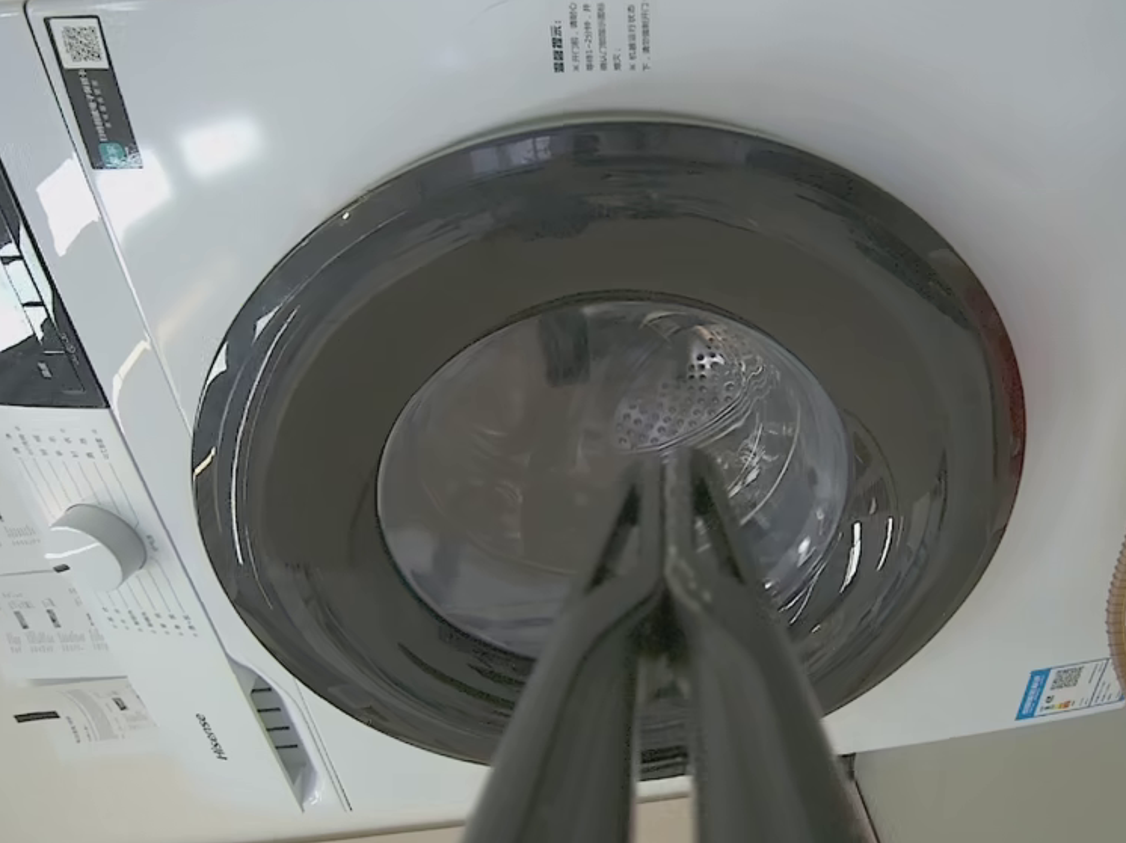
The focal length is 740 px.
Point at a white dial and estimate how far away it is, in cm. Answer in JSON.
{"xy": [92, 546], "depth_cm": 45.7}
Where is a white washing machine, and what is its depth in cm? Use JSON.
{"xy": [381, 245], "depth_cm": 33.3}
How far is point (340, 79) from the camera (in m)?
0.339
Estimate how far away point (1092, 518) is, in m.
0.504
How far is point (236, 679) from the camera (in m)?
0.543
